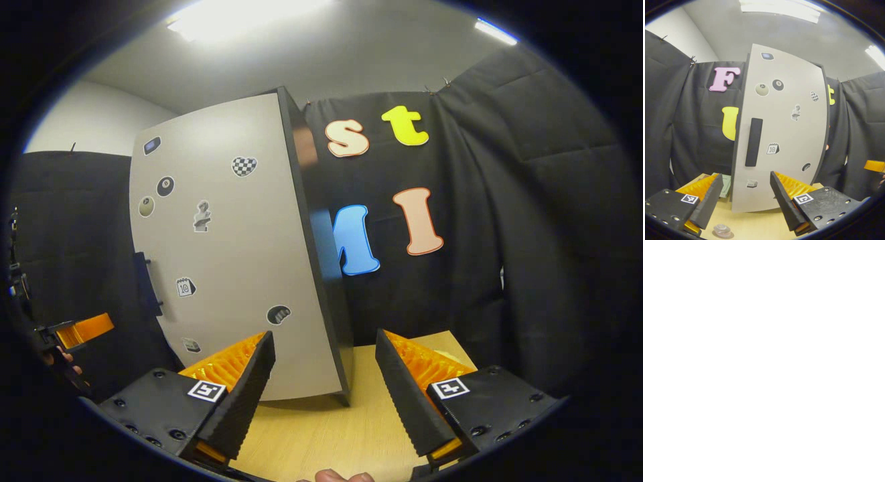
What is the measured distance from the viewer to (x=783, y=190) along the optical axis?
0.093 metres

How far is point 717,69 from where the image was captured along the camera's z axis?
3.241ft

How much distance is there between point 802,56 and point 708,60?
2229mm

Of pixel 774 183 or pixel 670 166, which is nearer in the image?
pixel 774 183

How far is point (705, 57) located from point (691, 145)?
2219mm

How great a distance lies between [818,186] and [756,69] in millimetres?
1066

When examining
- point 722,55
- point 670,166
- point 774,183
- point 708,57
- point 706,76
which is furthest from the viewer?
point 722,55

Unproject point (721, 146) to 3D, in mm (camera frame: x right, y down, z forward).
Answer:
(-364, 258, 832)

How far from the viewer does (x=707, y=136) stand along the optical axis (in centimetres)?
83.2

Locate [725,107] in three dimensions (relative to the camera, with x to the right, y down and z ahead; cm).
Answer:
(-34.6, -12.8, 89.5)

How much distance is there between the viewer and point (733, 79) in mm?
996

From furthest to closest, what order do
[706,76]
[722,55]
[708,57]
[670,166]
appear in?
[722,55]
[708,57]
[706,76]
[670,166]

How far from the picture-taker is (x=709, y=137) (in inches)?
32.75

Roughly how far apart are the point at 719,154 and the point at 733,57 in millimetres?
2857

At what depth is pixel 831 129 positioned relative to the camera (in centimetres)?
96.4

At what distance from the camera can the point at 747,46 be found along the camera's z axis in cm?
194.3

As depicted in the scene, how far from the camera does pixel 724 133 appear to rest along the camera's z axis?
843 millimetres

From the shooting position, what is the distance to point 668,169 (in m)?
0.584

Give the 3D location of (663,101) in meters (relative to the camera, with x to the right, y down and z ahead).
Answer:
(-0.894, -0.204, 0.619)

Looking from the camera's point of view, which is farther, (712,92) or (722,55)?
(722,55)

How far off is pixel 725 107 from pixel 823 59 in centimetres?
250.3

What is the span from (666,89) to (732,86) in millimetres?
672

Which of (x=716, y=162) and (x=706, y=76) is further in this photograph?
(x=706, y=76)
